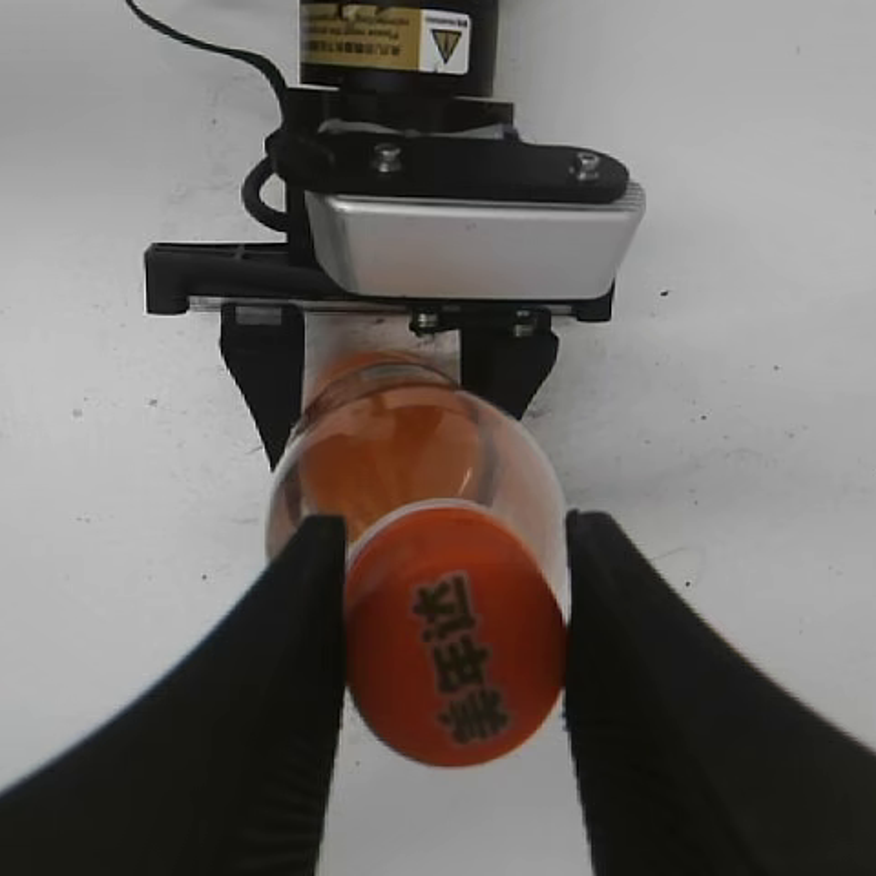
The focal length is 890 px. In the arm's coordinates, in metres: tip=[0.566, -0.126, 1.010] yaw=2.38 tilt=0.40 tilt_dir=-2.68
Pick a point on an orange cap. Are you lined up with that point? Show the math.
Orange cap: pixel (455, 630)
Where the gripper would land: (459, 593)
Gap right in the image: about -0.004 m
Gap up in the image: about 0.001 m
Image right, in the arm's axes = (cos(yaw), sin(yaw)) = (cos(2.38), sin(2.38)) = (-0.724, 0.690)
Image up, in the arm's axes = (-sin(yaw), cos(yaw)) = (-0.690, -0.724)
Move = gap right * image right + gap up * image up = -0.004 * (-0.724, 0.690) + 0.001 * (-0.690, -0.724) = (0.002, -0.003) m
Goal = tip + move = (0.566, -0.126) + (0.002, -0.003) = (0.568, -0.129) m
Distance to move = sqrt(0.002^2 + (-0.003)^2) = 0.004 m
Lined up (within 0.02 m)? 0.004 < 0.02, so yes
